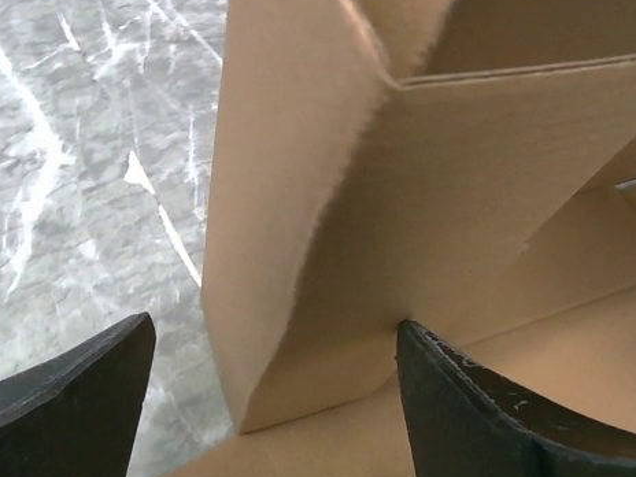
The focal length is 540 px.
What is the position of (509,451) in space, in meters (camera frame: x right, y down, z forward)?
(0.027, 0.030, 0.074)

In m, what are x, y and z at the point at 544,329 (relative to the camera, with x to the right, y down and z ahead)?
(0.112, 0.045, 0.268)

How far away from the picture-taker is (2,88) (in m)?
0.28

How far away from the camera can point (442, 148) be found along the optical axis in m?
0.08

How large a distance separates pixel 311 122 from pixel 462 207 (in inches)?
1.42

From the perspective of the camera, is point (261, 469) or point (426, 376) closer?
point (426, 376)

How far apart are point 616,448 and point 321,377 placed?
0.12m

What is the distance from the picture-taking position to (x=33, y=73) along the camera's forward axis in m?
0.29

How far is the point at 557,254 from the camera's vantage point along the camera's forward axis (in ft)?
0.97

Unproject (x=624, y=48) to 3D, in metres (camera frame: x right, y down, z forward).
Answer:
(0.045, -0.028, 0.082)

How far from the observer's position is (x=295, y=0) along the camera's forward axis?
85mm

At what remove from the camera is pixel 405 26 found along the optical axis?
0.220 ft

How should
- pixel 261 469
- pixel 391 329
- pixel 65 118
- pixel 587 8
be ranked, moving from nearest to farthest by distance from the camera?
pixel 587 8 → pixel 391 329 → pixel 261 469 → pixel 65 118

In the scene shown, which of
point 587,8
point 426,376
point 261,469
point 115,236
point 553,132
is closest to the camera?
point 587,8

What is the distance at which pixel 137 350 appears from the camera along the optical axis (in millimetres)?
135

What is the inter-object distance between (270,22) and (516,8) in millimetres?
45

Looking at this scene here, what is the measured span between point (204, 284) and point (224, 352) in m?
0.03

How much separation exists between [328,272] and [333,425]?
129 millimetres

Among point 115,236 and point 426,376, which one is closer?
point 426,376

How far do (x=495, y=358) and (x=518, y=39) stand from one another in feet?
0.68

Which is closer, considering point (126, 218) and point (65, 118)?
point (126, 218)

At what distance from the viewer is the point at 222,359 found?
20.5 centimetres

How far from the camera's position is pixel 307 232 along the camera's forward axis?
97 millimetres
